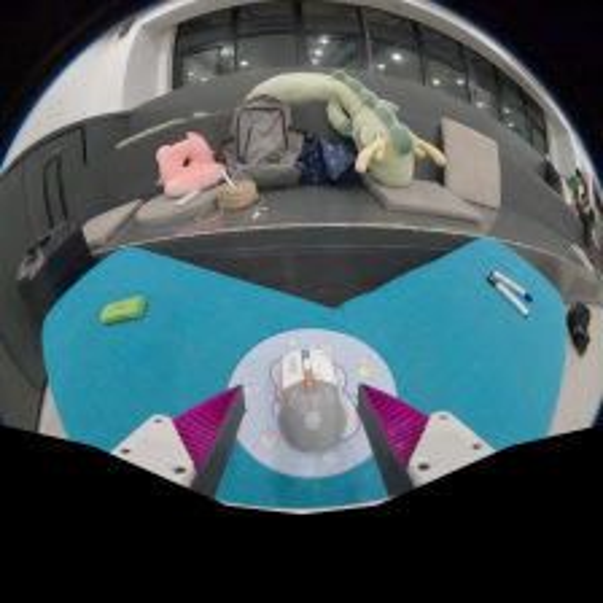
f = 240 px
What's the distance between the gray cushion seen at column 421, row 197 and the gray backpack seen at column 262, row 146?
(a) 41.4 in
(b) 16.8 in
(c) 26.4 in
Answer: (c) 26.4 in
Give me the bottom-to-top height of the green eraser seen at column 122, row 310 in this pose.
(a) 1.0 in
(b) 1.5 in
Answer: (a) 1.0 in
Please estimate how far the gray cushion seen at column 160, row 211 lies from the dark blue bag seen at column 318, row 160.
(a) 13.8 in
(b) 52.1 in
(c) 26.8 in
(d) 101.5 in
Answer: (c) 26.8 in
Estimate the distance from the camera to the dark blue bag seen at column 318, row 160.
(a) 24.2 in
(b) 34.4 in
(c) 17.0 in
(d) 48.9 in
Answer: (b) 34.4 in
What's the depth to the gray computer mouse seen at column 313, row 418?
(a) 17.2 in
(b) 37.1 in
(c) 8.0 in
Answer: (c) 8.0 in
